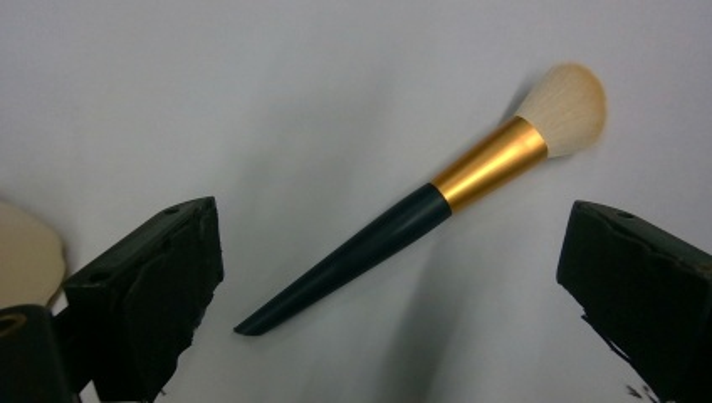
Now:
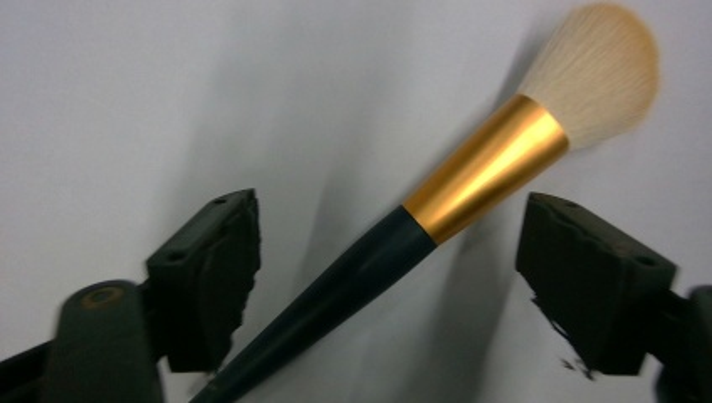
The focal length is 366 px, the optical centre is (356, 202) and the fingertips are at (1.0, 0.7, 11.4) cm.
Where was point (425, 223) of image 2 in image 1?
[444, 194]
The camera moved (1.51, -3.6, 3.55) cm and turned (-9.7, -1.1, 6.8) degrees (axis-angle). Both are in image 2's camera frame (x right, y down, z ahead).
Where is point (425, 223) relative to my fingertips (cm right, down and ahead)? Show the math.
Same point in image 1: (444, 194)
Lens distortion: small
Corrected for the turn = (444, 194) rotated by (9.7, 1.1, -6.8) degrees = (448, 120)
Disparity in y = 120 − 223 = -103 px
Pixels from centre = 120 − 202 = -82 px
Depth = (focal length × move down − pixels from centre × move ahead) / disparity = (366 × (-3.6) − (-82) × 3.55) / (-103) = (-1317.6 − (-291.1)) / (-103) = -1026.5 / (-103) = 10.0 cm
Right of the camera = (x − centre x) × depth / focal length = (425 − 356) × 10.0 / 366 = 1.9 cm
Down from the camera = (y − centre y) × depth / focal length = (223 − 202) × 10.0 / 366 = 0.6 cm
From the fingertips = (right, down, depth) − fingertips = (1.9, 0.6, 10.0) − (1.0, 0.7, 11.4) = (0.9, -0.1, -1.4) cm
Is that point where the fingertips would close? yes
